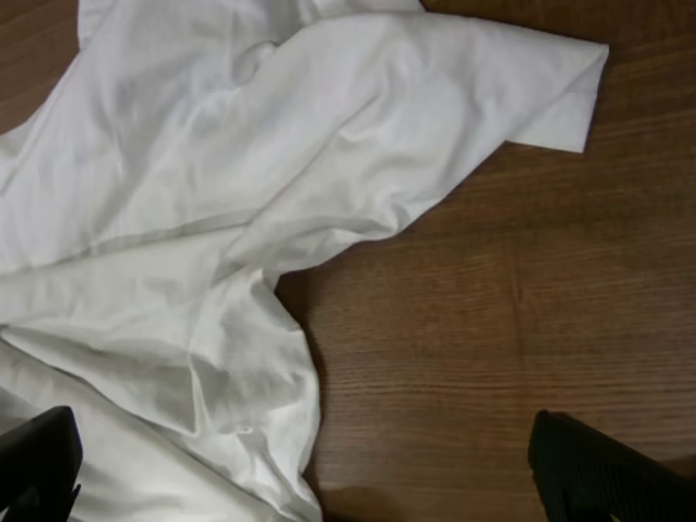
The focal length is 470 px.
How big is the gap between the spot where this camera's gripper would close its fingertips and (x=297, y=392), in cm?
17.4

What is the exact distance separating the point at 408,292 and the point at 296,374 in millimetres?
79

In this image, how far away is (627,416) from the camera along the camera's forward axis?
0.22 meters

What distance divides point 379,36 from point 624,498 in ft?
0.67

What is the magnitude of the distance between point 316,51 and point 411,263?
0.11 meters

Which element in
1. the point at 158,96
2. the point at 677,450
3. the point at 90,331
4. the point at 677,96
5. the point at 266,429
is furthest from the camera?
the point at 90,331

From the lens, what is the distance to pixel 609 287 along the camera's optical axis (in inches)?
8.51

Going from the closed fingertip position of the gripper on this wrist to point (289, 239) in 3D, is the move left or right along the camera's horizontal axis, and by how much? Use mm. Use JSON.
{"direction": "left", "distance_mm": 25}

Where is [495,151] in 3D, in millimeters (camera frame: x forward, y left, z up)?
(218, -66, 50)

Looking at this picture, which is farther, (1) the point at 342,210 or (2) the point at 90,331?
(2) the point at 90,331

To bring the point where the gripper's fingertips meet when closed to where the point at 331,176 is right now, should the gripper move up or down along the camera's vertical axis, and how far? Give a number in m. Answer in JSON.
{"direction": "up", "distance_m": 0.078}

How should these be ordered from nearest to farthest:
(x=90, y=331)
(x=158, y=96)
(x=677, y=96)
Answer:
(x=677, y=96), (x=158, y=96), (x=90, y=331)

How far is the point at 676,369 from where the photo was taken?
0.21 m

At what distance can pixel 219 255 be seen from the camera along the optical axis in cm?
26.3

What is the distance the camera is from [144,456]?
11.63 inches

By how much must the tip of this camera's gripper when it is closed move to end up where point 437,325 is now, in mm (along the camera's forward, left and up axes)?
(145, -51, 2)

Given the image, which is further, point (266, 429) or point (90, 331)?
point (90, 331)

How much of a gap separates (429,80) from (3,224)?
28.9cm

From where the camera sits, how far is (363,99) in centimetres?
22.8

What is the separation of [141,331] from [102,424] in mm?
72

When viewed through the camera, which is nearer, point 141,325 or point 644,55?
point 644,55

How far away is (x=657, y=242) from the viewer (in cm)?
20.8

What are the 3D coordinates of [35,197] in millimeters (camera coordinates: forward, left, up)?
(291, 203, 41)

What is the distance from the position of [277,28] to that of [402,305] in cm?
15.3

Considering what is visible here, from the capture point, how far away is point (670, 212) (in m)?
0.20

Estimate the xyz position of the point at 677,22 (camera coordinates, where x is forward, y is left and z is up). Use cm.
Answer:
(19.2, -12.9, 9.4)

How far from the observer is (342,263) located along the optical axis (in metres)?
0.25
